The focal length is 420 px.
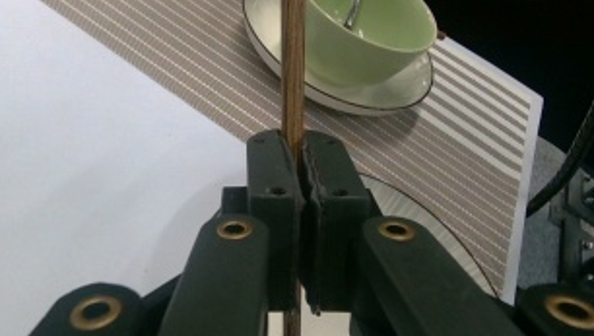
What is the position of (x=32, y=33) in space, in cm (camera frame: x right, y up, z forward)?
(-18.5, 9.4, 28.0)

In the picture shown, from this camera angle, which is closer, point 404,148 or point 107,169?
point 107,169

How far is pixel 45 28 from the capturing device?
0.287 metres

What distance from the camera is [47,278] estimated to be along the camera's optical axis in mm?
197

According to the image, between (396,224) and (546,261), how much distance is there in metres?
1.604

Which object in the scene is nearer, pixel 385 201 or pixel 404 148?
pixel 385 201

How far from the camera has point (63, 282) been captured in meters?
0.199

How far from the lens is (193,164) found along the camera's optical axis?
0.269 meters

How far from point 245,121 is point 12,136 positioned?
0.150m

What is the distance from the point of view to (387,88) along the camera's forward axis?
37.3cm

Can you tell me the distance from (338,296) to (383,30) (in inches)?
13.20

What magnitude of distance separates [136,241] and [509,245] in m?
0.279

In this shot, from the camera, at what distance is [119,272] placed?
0.696ft

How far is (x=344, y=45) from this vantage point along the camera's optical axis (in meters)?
0.303

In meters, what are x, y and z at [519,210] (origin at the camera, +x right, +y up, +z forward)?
(0.187, -0.036, 0.370)

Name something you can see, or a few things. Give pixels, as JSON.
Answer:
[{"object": "dark wooden chopstick", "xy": [294, 35]}]

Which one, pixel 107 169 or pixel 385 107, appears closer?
pixel 107 169

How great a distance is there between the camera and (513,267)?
329 mm
